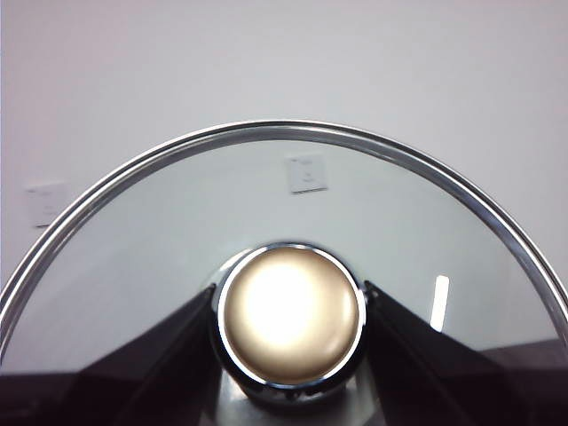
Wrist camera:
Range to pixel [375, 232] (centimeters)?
Depth: 17.6 centimetres.
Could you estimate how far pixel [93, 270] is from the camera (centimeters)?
16.7 centimetres from the camera.
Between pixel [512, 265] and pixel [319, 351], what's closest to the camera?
Pixel [319, 351], by the look of it.
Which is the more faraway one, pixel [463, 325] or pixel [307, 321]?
The farther one is pixel [463, 325].
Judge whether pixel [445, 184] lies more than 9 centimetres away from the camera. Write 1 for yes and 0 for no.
1
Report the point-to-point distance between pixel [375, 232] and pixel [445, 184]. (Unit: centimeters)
About 3.5 centimetres, straight-line.
